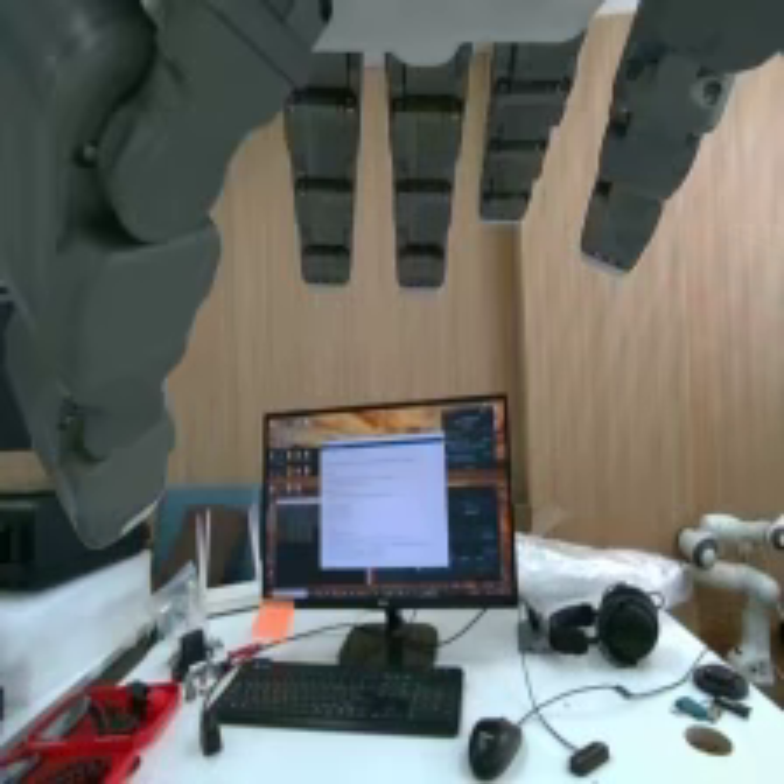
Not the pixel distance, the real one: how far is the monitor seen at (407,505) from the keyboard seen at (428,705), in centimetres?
That's roughly 29.4 centimetres.

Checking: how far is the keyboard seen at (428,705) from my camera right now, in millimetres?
I'd estimate 790 millimetres.

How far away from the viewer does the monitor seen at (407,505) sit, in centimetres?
About 99.0 centimetres.

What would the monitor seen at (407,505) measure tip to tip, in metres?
That's around 0.525 metres.

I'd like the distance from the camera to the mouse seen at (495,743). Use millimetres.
Close to 666 millimetres.

